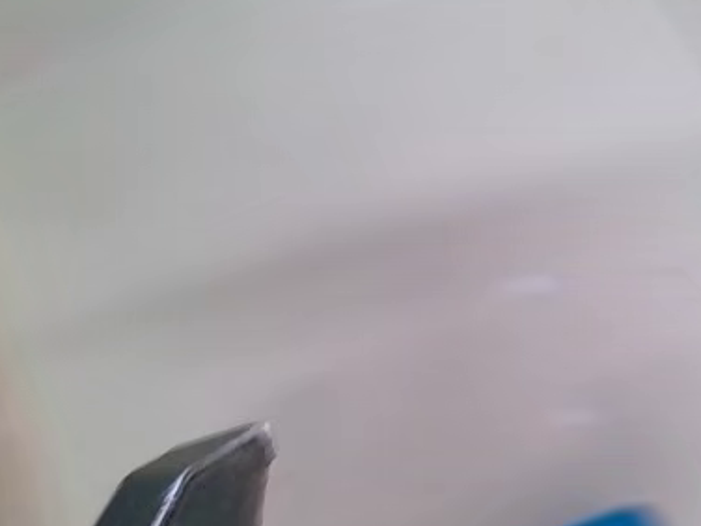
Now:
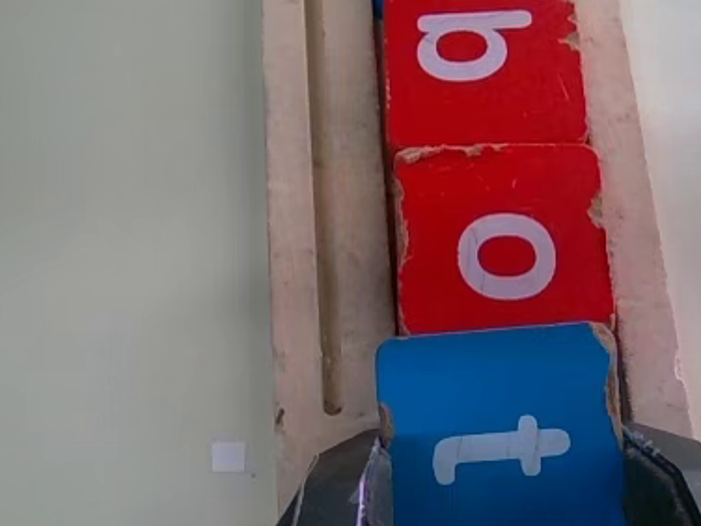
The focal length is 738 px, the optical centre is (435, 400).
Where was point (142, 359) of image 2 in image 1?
out of view
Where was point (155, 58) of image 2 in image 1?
out of view
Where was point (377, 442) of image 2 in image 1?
on the gripper
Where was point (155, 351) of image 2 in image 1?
out of view
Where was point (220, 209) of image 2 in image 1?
out of view
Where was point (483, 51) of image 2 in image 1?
out of view
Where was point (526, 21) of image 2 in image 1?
out of view
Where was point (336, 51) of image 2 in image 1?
out of view
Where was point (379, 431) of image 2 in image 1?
on the gripper
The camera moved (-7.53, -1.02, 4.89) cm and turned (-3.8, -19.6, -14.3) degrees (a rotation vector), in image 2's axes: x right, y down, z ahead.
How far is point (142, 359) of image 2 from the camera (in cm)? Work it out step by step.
In image 1: out of view, so can't triangulate
Depth ≈ 11.9 cm
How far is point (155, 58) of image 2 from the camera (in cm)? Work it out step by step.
In image 1: out of view, so can't triangulate
Depth ≈ 13.2 cm
